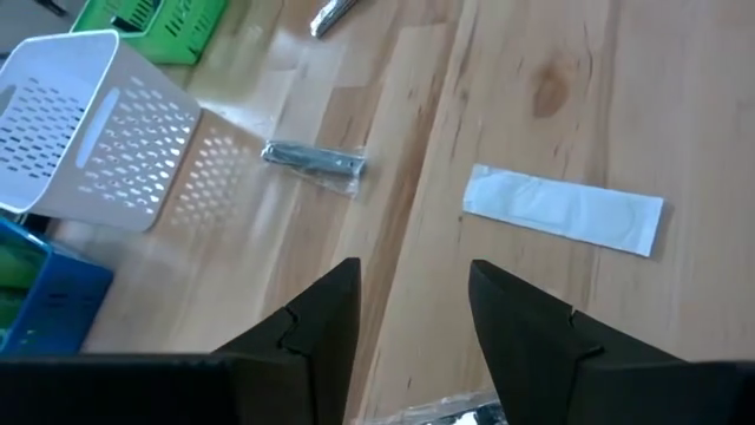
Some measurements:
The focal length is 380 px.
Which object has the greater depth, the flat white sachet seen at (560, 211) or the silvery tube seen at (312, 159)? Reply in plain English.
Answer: Out of the flat white sachet seen at (560, 211) and the silvery tube seen at (312, 159), the one further from the camera is the silvery tube.
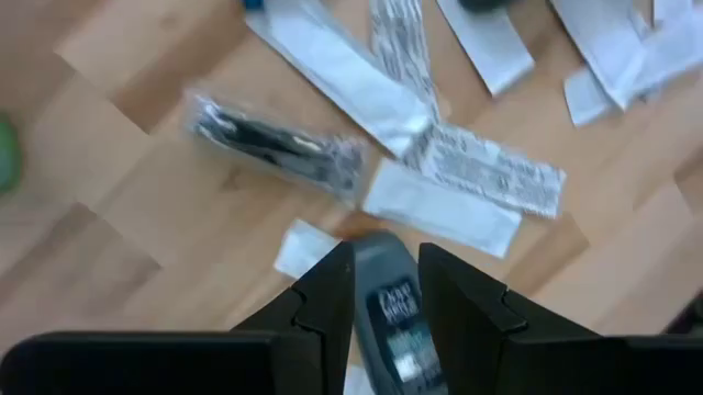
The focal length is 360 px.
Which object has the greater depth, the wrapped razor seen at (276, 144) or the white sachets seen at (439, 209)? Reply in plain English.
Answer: Out of the wrapped razor seen at (276, 144) and the white sachets seen at (439, 209), the one further from the camera is the white sachets.
